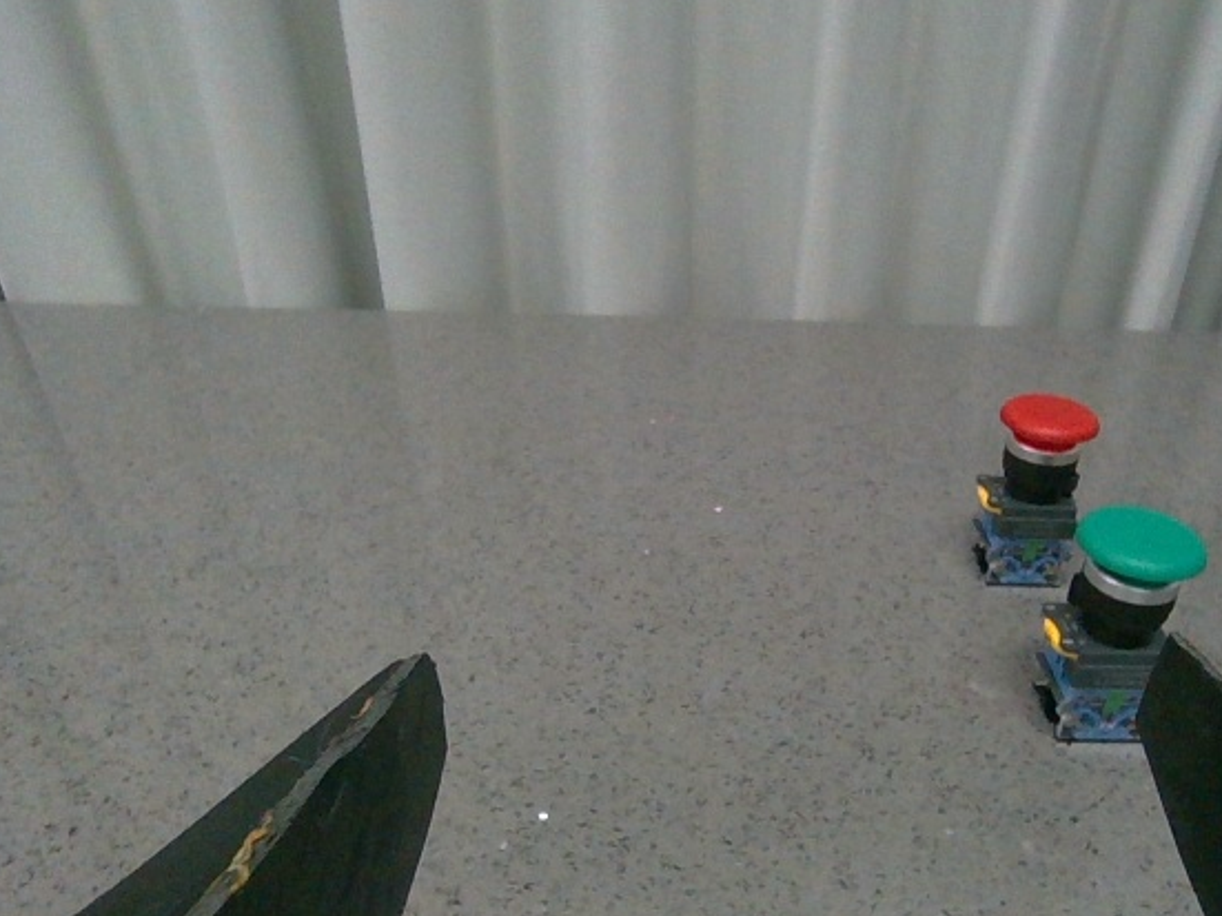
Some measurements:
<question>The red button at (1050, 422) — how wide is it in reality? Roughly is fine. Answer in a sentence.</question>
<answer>The red button at (1050, 422) is approximately 4 cm in width.</answer>
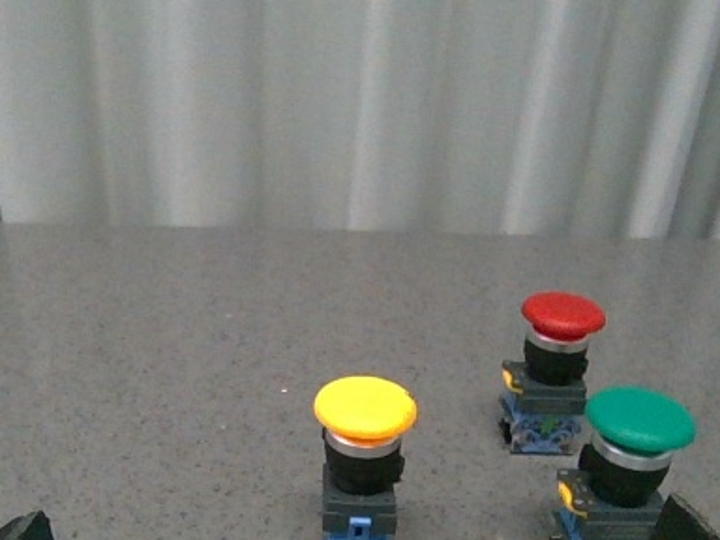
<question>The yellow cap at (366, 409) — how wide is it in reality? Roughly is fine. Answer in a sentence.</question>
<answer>The yellow cap at (366, 409) is approximately 4 cm in width.</answer>
